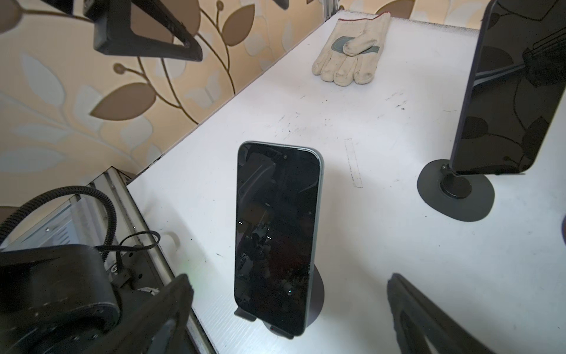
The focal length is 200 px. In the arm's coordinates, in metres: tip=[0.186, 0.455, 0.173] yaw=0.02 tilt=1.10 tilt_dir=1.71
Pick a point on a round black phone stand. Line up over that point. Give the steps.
Round black phone stand: at (320, 293)
Spot straight below the gripper: (309, 303)
Error right in the picture: about 0.003 m
Error up in the picture: about 0.015 m
Picture right, in the arm's axes = (cos(yaw), sin(yaw)) = (cos(0.02), sin(0.02)) = (1.000, 0.020)
Picture up, in the arm's axes = (-sin(yaw), cos(yaw)) = (-0.020, 1.000)
Move = error right * picture right + error up * picture up = 0.003 * (1.000, 0.020) + 0.015 * (-0.020, 1.000) = (0.003, 0.015) m
New position = tip + move = (0.186, 0.455) + (0.003, 0.015) = (0.189, 0.470) m
Distance to move = sqrt(0.003^2 + 0.015^2) = 0.015 m
Lined up before the move (within 0.02 m)? 0.015 < 0.02, so yes
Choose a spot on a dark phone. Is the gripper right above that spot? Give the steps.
Dark phone: at (275, 233)
Spot straight below the gripper: (309, 303)
Error right in the picture: about -0.020 m
Error up in the picture: about 0.042 m
Picture right, in the arm's axes = (cos(yaw), sin(yaw)) = (cos(0.02), sin(0.02)) = (1.000, 0.020)
Picture up, in the arm's axes = (-sin(yaw), cos(yaw)) = (-0.020, 1.000)
Move = error right * picture right + error up * picture up = -0.020 * (1.000, 0.020) + 0.042 * (-0.020, 1.000) = (-0.021, 0.042) m
New position = tip + move = (0.186, 0.455) + (-0.021, 0.042) = (0.165, 0.497) m
Distance to move = sqrt((-0.021)^2 + 0.042^2) = 0.047 m
Lined up (within 0.02 m)? 0.047 >= 0.02, so no
